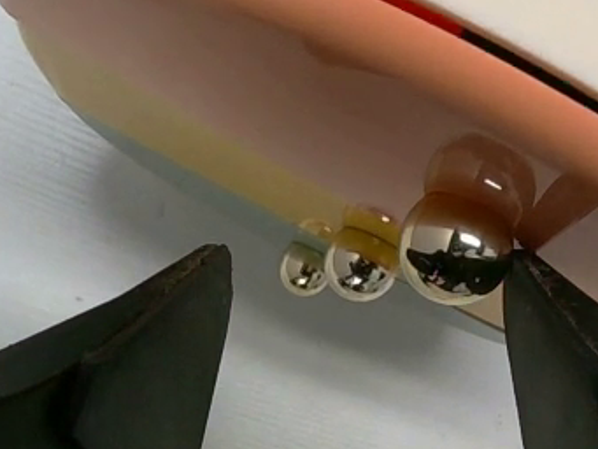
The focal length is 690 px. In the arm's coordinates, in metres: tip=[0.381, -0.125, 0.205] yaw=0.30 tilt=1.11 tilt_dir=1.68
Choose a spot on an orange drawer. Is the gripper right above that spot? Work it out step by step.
Orange drawer: pixel (262, 65)
Going straight down, the gripper lands at: (240, 293)
Error right in the picture ~ -0.028 m (as if seen from straight overhead; perspective puts the point's pixel right of the landing spot)
Error up in the picture ~ 0.032 m
Picture right, in the arm's axes = (cos(yaw), sin(yaw)) = (cos(0.30), sin(0.30)) = (0.955, 0.296)
Picture up, in the arm's axes = (-sin(yaw), cos(yaw)) = (-0.296, 0.955)
Move = error right * picture right + error up * picture up = -0.028 * (0.955, 0.296) + 0.032 * (-0.296, 0.955) = (-0.036, 0.022) m
New position = tip + move = (0.381, -0.125) + (-0.036, 0.022) = (0.345, -0.103) m
Length of the move = sqrt((-0.036)**2 + 0.022**2) = 0.042 m
Lined up (within 0.02 m)? 0.042 >= 0.02, so no
